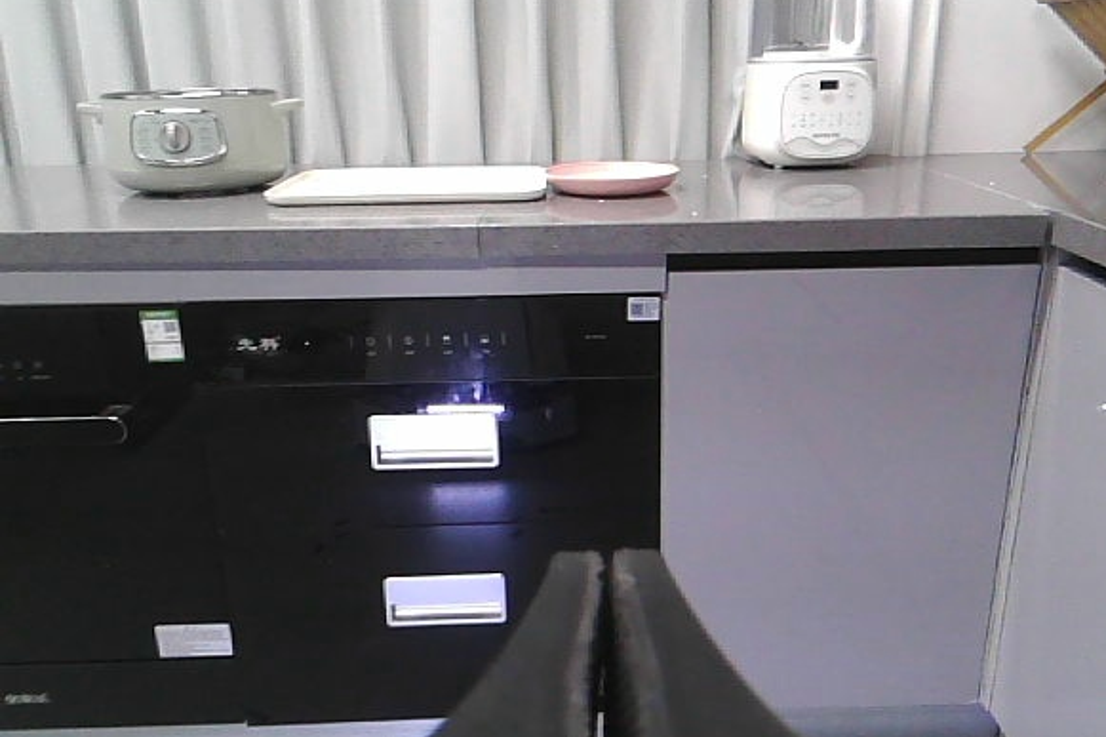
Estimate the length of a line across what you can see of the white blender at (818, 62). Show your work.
Actual size ≈ 19.8 cm
Opposite edges: (749, 62), (874, 62)
Size in pixels = 874 - 749 = 125 px
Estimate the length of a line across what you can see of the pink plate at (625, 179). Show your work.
Actual size ≈ 17.2 cm
Opposite edges: (549, 179), (672, 179)
Size in pixels = 672 - 549 = 123 px
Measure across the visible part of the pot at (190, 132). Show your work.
Actual size ≈ 13.7 cm
Opposite edges: (188, 88), (193, 191)
Size in pixels = sqrt((193 - 188)^2 + (191 - 88)^2) = 103 px
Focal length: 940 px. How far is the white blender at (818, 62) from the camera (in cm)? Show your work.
Distance = focal length * actual size / size in pixels = 940 * 19.8 / 125 = 148.9 cm
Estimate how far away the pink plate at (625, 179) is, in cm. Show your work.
Distance = focal length * actual size / size in pixels = 940 * 17.2 / 123 = 131.4 cm
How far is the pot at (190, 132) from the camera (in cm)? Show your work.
Distance = focal length * actual size / size in pixels = 940 * 13.7 / 103 = 125.0 cm
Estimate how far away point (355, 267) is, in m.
1.141
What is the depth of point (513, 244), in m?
1.127
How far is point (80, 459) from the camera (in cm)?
121.4
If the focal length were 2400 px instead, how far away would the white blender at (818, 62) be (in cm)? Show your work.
Distance = focal length * actual size / size in pixels = 2400 * 19.8 / 125 = 380.2 cm
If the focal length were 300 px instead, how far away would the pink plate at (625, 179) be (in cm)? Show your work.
Distance = focal length * actual size / size in pixels = 300 * 17.2 / 123 = 42.0 cm
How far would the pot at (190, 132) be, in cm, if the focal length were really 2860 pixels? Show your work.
Distance = focal length * actual size / size in pixels = 2860 * 13.7 / 103 = 380.4 cm
